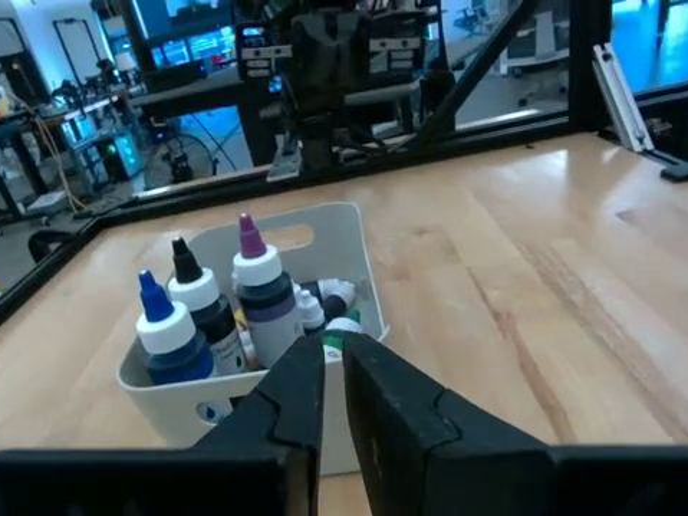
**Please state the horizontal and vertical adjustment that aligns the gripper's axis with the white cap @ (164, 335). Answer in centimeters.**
6.9 cm left, 5.4 cm down.

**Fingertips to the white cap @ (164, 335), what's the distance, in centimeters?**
13.5 cm.

